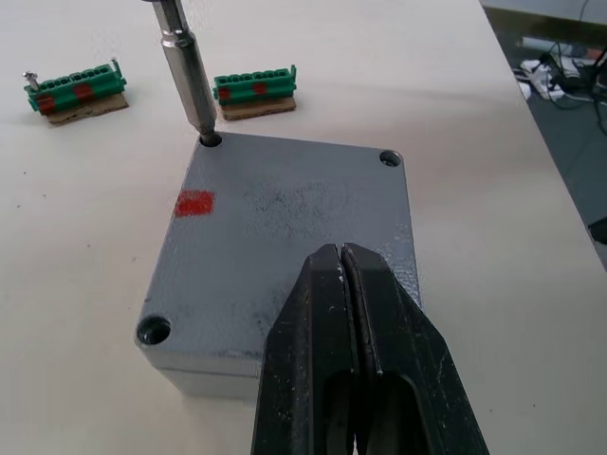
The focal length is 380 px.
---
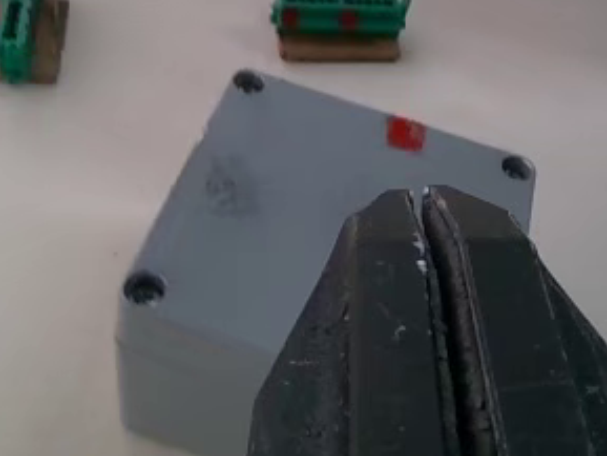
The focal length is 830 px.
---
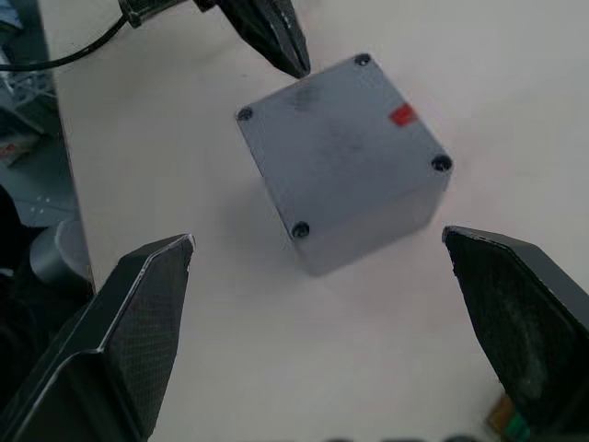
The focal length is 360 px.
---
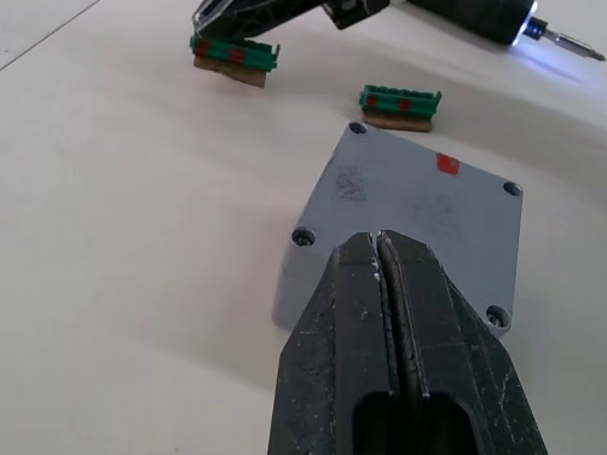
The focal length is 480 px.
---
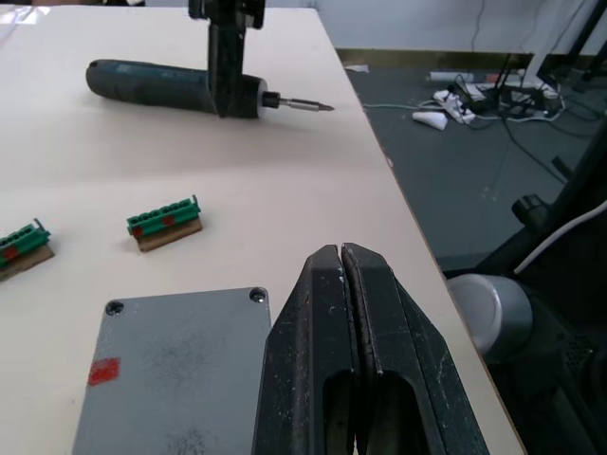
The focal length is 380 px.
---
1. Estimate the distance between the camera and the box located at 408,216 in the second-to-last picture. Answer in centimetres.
16.3 cm.
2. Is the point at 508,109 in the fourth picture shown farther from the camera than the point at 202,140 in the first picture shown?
Yep.
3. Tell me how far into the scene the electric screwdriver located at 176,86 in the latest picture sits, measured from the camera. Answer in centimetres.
30.6 cm.
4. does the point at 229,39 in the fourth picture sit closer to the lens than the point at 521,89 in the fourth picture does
Yep.
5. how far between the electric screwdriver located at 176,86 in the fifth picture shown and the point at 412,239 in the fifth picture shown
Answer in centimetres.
22.4 cm.
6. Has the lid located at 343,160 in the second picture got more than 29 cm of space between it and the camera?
Nope.
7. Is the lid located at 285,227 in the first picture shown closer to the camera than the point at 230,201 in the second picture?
Yep.
